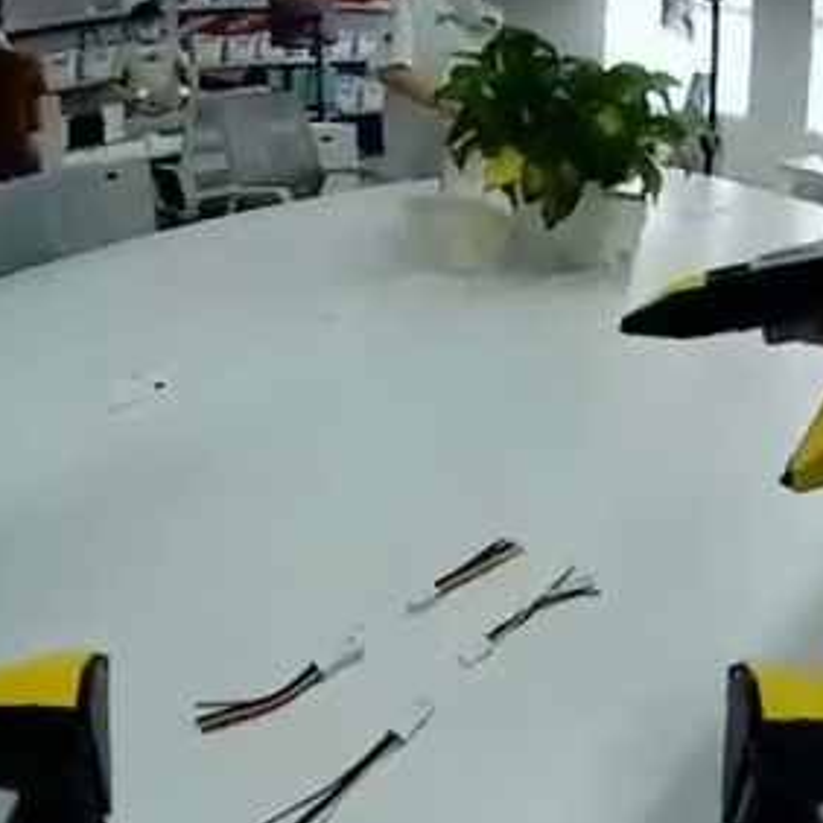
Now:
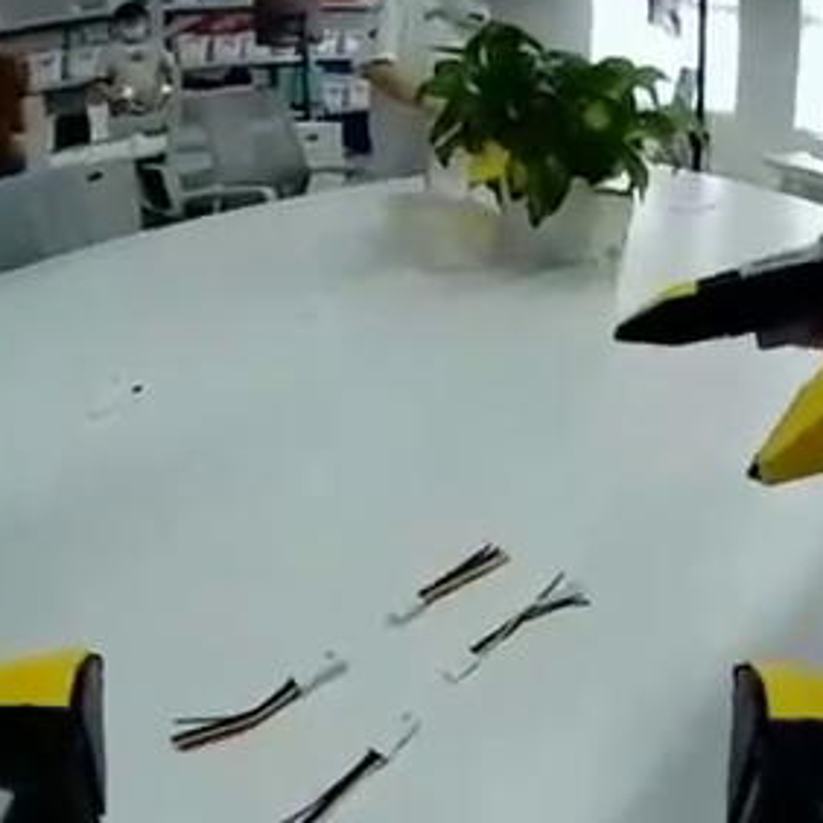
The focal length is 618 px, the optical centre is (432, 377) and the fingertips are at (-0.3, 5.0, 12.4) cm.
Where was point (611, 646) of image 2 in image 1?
[622, 637]
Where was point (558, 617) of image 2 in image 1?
[570, 606]
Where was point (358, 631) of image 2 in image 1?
[377, 617]
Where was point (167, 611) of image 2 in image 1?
[186, 601]
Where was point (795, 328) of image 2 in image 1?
[802, 324]
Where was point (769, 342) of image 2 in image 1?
[776, 338]
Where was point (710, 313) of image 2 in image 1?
[718, 308]
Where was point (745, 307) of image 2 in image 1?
[753, 303]
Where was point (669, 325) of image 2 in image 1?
[677, 318]
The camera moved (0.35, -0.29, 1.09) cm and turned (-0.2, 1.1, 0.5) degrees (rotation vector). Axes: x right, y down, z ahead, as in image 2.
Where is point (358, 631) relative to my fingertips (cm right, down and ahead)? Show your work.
Match in image 1: (377, 617)
Lens distortion: too large to triangulate
Depth by eye ≈ 29.8 cm
Right of the camera ≈ -3.8 cm
Down from the camera ≈ 13.1 cm
Offset = (right, down, depth) - fingertips = (-3.8, 13.1, 29.8) - (-0.3, 5.0, 12.4) = (-3.5, 8.1, 17.4) cm
If I closed now, would that point be between the fingertips? no
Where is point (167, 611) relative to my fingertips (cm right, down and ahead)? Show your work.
Match in image 1: (186, 601)
Lens distortion: too large to triangulate
Depth by eye ≈ 30.1 cm
Right of the camera ≈ -14.6 cm
Down from the camera ≈ 12.9 cm
Offset = (right, down, depth) - fingertips = (-14.6, 12.9, 30.1) - (-0.3, 5.0, 12.4) = (-14.3, 7.9, 17.7) cm
If I closed now, would that point be between the fingertips? no
